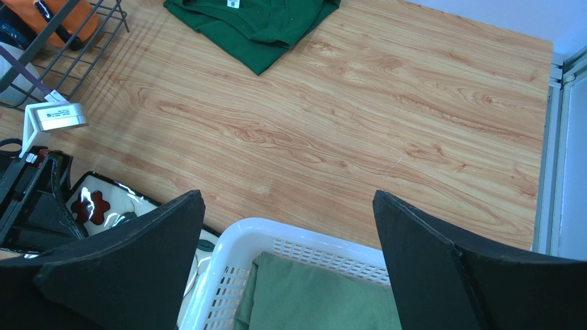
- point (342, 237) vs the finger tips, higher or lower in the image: lower
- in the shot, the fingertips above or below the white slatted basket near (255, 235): above
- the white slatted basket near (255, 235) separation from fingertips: 14.6 centimeters
